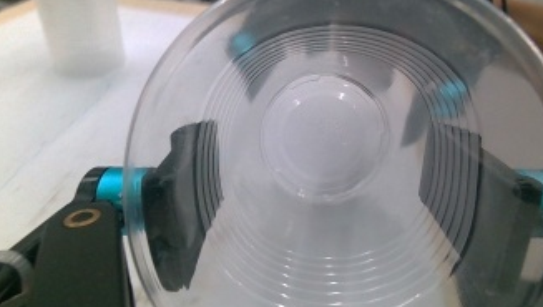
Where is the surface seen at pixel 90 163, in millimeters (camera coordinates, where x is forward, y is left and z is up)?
(282, 138, -7)

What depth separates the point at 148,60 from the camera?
1.368ft

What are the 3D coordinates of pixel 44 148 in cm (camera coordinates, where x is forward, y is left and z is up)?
(29.2, 17.9, 0.4)

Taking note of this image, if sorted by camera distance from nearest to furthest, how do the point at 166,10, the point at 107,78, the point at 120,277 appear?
the point at 120,277 → the point at 107,78 → the point at 166,10

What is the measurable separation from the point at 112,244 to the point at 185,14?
1.773 ft

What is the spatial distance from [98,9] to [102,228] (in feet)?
1.13

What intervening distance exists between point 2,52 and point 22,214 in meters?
0.26

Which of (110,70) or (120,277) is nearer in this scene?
(120,277)

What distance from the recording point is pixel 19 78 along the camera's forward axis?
1.206ft

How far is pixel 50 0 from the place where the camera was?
330 mm

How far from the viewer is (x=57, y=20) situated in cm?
34.1

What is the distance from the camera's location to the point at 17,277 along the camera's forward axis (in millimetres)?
64

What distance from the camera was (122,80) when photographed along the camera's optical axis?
1.243 ft

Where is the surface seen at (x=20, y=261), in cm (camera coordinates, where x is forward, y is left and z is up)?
(6.6, 4.4, -1.9)

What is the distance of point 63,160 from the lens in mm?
284

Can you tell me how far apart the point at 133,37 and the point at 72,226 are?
0.45 meters

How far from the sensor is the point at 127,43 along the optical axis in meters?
0.45

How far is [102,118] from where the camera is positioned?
32.7cm

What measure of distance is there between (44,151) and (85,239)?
0.27 m

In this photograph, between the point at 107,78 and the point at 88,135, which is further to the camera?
the point at 107,78

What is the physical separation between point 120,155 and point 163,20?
0.29 m

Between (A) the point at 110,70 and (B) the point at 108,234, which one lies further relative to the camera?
(A) the point at 110,70

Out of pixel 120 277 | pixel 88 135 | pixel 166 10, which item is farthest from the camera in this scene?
pixel 166 10
